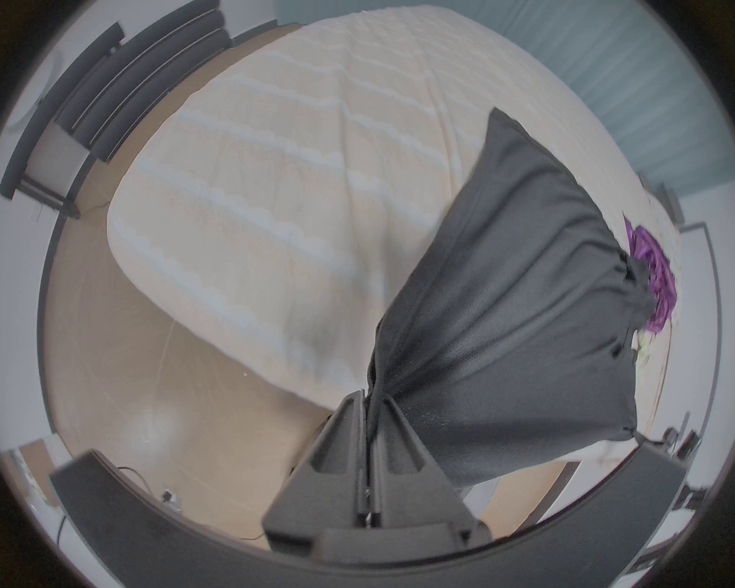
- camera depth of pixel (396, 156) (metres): 0.17
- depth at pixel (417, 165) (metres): 0.17
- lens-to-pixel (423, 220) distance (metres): 0.16
